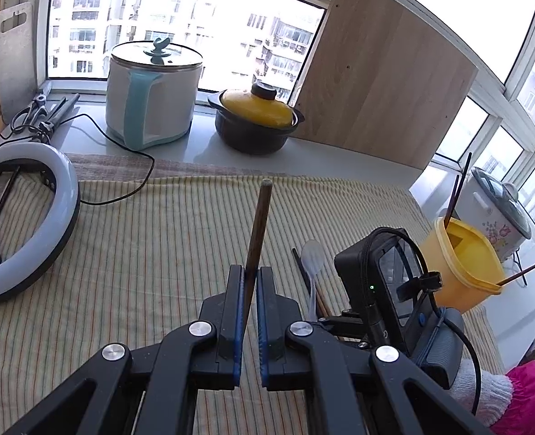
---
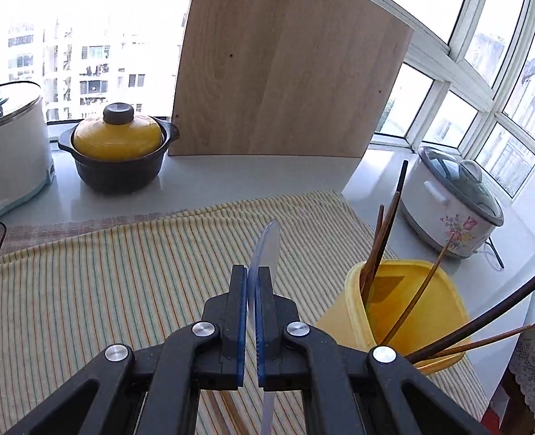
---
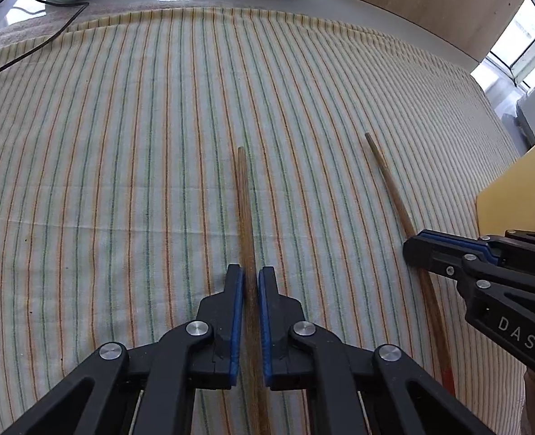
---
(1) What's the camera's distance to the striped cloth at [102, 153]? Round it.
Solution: 13 centimeters
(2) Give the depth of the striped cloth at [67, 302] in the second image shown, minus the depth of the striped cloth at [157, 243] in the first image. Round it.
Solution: -8 centimeters
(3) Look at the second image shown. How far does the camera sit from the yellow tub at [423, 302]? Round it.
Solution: 27 centimeters
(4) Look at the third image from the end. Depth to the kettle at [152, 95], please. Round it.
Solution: 34 centimeters
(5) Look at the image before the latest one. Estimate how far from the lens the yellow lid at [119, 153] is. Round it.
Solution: 34 centimeters
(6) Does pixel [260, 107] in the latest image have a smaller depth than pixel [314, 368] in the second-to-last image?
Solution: no
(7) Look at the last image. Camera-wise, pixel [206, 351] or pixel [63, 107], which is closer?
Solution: pixel [206, 351]
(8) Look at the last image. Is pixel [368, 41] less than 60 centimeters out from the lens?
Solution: yes
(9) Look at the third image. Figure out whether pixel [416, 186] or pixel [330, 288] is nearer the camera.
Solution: pixel [330, 288]
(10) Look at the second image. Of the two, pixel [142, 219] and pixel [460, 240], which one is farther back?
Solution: pixel [460, 240]
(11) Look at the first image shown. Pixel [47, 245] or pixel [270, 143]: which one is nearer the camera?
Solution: pixel [47, 245]
